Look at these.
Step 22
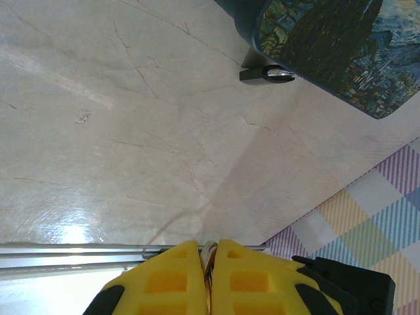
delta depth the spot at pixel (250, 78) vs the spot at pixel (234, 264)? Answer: 12.0 centimeters
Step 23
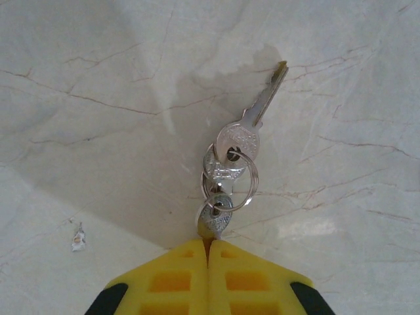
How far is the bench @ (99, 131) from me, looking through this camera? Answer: 8.9 centimeters
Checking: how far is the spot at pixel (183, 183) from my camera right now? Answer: 9.2 centimeters
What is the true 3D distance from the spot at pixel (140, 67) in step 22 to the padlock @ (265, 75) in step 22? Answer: 8.6 centimeters
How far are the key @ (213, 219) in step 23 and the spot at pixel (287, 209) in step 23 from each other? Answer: 2.7 centimeters
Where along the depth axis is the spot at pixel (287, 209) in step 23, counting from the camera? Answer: 9.4 centimeters
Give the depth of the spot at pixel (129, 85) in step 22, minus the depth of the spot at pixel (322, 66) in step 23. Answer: 8.7 centimeters
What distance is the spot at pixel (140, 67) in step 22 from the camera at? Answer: 16.7 centimeters
